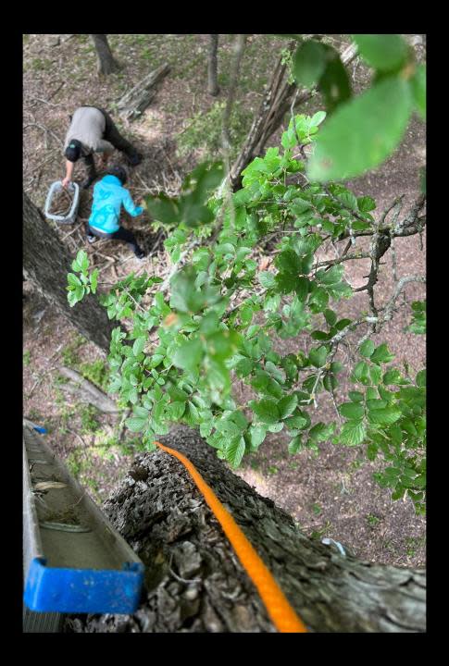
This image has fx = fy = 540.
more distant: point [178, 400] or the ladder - Point [178, 400]
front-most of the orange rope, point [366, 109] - Point [366, 109]
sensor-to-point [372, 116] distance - 57.7 cm
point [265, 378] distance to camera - 134.9 cm
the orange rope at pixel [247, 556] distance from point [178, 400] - 51.6 cm
